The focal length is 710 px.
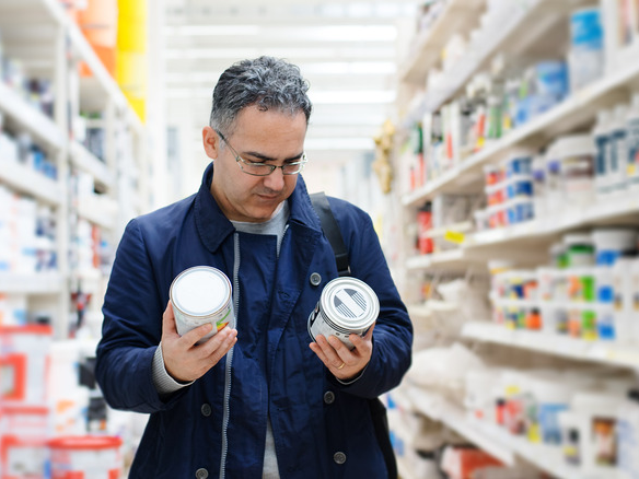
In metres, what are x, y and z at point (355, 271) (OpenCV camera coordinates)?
(0.08, 0.07, 1.61)

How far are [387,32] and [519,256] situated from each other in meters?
6.46

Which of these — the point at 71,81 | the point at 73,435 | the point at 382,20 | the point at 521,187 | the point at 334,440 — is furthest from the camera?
the point at 382,20

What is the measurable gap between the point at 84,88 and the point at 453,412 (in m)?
2.67

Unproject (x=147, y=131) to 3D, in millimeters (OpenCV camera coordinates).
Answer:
(-1349, -844, 5496)

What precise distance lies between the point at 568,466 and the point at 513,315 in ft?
2.28

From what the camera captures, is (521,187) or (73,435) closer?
(73,435)

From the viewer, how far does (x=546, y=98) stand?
2508 mm

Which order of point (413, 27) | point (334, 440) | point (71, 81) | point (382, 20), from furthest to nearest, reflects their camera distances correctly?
point (382, 20), point (413, 27), point (71, 81), point (334, 440)

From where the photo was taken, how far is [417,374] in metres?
3.83

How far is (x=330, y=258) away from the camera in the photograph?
5.10 ft

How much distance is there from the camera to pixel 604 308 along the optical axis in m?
2.11

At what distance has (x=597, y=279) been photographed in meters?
2.12

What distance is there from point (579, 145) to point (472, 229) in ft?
4.62

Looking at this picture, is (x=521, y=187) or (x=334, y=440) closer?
(x=334, y=440)

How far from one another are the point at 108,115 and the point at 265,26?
5246 mm

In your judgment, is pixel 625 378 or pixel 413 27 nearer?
pixel 625 378

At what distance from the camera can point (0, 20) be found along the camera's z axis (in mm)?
3009

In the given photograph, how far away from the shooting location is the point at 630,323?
1987mm

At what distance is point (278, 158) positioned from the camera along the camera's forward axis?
1469 mm

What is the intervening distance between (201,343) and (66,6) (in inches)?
101

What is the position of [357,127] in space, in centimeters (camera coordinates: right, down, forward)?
(73, -217, 1379)

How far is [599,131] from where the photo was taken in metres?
2.10
